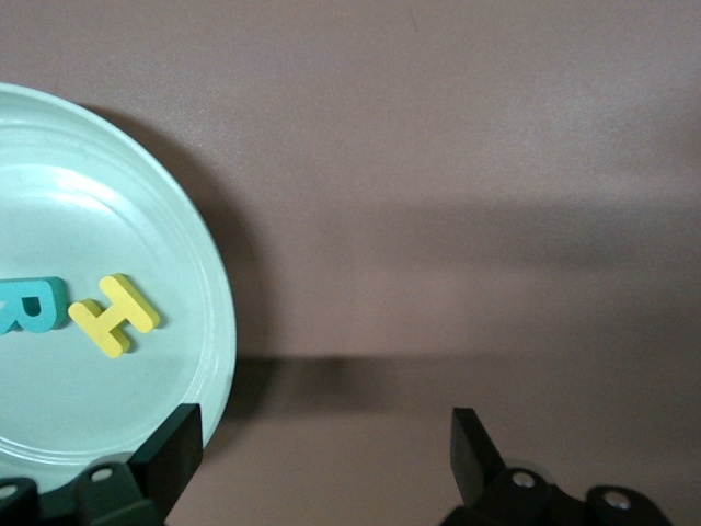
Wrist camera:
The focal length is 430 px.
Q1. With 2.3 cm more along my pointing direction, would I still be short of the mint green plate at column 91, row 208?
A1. yep

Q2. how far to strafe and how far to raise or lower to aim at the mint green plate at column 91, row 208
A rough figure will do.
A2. 11 cm left / 9 cm up

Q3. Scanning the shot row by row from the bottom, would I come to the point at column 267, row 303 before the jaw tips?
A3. nope

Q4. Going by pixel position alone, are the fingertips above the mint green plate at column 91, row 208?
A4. nope

